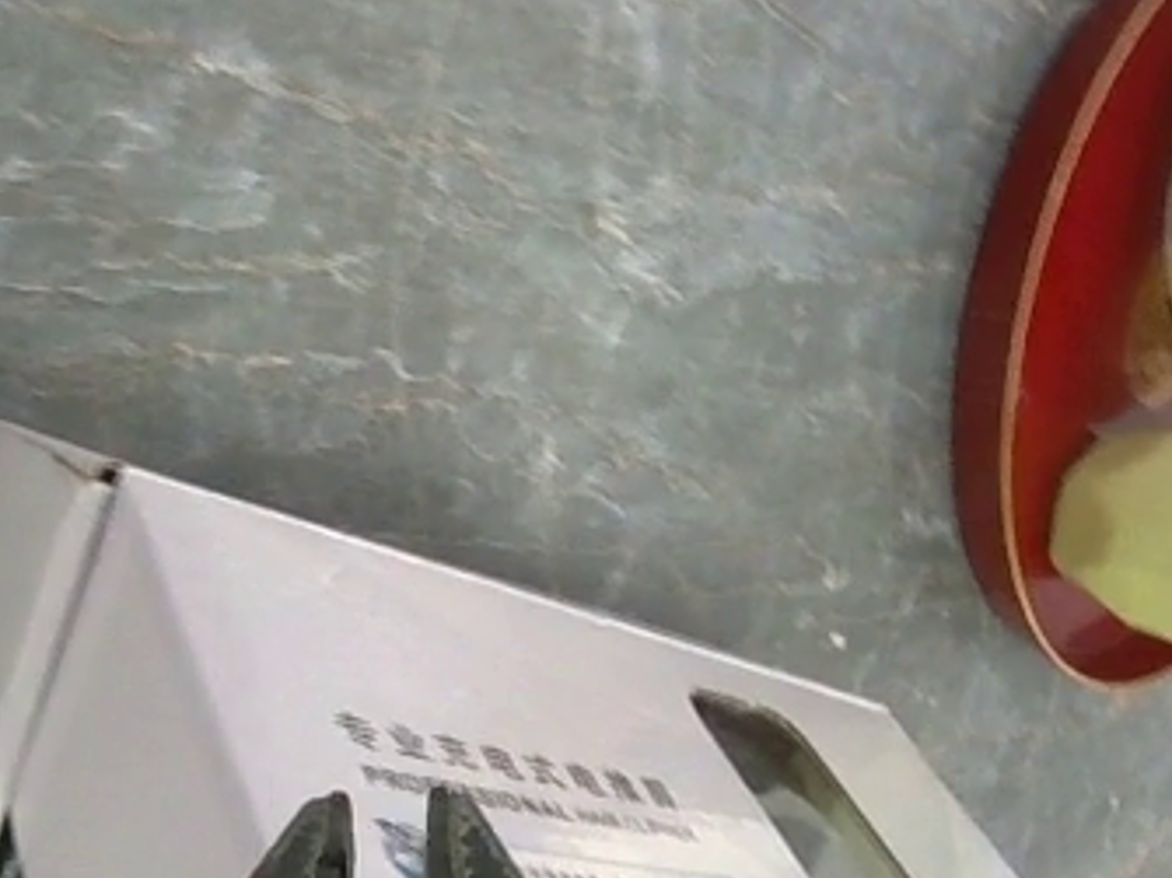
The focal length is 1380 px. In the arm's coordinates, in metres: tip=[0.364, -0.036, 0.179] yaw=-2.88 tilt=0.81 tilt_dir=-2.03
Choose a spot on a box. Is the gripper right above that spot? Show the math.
Box: at (152, 662)
Spot straight below the gripper: (5, 579)
Error right in the image ≈ 0.008 m
Error up in the image ≈ -0.005 m
Image right, in the arm's axes = (cos(yaw), sin(yaw)) = (cos(-2.88), sin(-2.88)) = (-0.966, -0.259)
Image up, in the arm's axes = (-sin(yaw), cos(yaw)) = (0.259, -0.966)
Move = error right × image right + error up × image up = 0.008 × (-0.966, -0.259) + (-0.005) × (0.259, -0.966) = (-0.009, 0.003) m
New position = tip + move = (0.364, -0.036) + (-0.009, 0.003) = (0.355, -0.033) m
Length of the move = √((-0.009)² + 0.003²) = 0.009 m
Lined up (within 0.02 m)? 0.009 < 0.02, so yes
